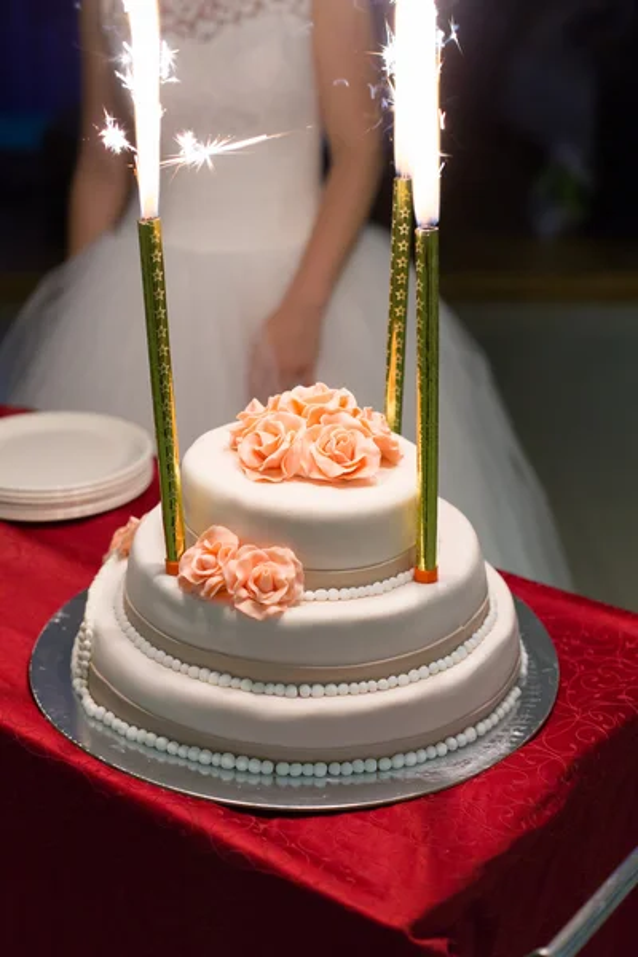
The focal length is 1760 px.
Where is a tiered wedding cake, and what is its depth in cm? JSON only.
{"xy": [300, 606], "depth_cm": 129.6}
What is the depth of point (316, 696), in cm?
129.6
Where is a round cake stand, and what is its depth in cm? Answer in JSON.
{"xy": [287, 788], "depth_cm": 128.3}
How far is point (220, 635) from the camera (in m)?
1.302
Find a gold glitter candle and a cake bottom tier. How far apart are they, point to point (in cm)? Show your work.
Gold glitter candle: pixel (428, 404), depth: about 128.0 cm
Cake bottom tier: pixel (287, 718), depth: about 128.6 cm
Offset across the image: about 25.1 cm
Depth offset = 128.6 - 128.0 = 0.6 cm
Total distance = sqrt(offset across the image^2 + depth offset^2) = sqrt(25.1^2 + 0.6^2) = 25.1 cm
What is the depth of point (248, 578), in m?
1.283
